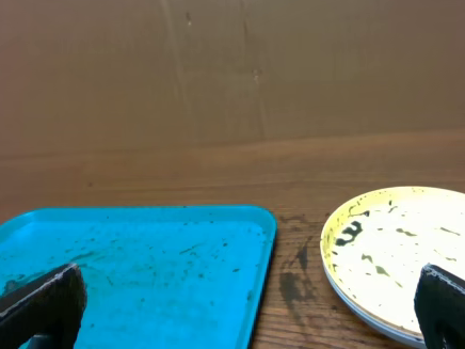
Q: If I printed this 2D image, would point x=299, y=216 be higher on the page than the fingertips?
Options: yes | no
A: yes
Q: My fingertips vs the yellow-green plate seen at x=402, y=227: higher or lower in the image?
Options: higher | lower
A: lower
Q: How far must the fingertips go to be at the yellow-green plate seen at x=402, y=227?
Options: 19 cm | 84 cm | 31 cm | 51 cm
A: 31 cm
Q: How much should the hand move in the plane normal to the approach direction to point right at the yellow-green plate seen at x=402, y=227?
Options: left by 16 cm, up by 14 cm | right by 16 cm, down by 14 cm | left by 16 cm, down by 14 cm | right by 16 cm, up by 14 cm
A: right by 16 cm, down by 14 cm
